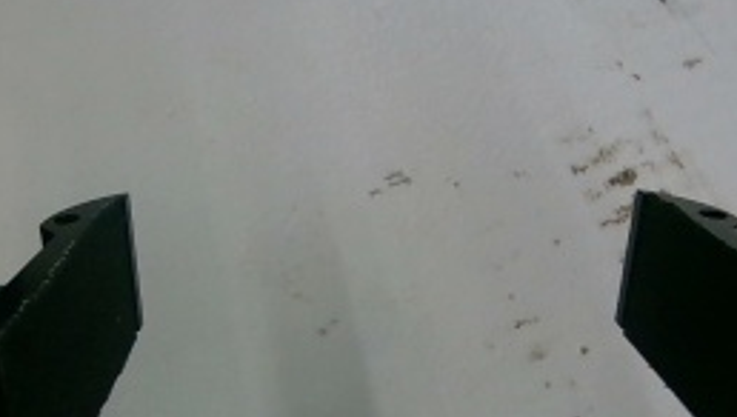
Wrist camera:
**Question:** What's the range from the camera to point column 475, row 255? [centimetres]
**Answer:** 21.7 centimetres

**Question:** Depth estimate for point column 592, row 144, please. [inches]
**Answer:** 9.2 inches

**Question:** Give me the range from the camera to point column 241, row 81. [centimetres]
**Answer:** 24.2 centimetres

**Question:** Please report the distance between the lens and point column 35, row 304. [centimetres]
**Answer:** 6.9 centimetres

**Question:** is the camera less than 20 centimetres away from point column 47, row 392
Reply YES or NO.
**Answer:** YES

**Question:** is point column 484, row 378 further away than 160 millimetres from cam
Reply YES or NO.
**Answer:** YES

